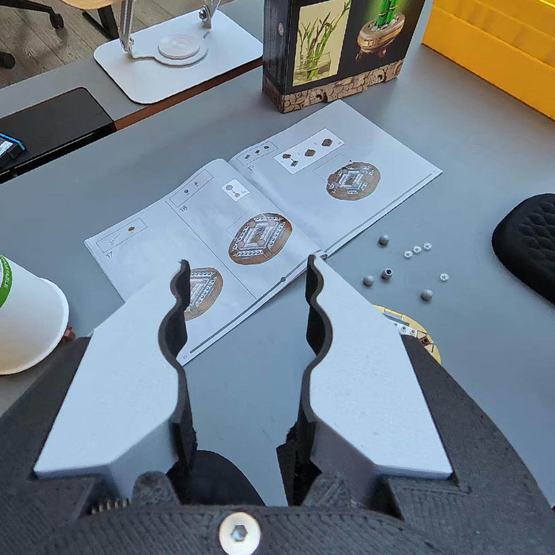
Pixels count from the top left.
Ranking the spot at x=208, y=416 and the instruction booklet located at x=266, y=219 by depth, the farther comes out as the instruction booklet located at x=266, y=219.
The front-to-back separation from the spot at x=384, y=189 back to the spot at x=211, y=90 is 7cm.
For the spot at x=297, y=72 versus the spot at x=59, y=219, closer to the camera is the spot at x=59, y=219.
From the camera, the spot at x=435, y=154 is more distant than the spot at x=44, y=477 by 41cm.
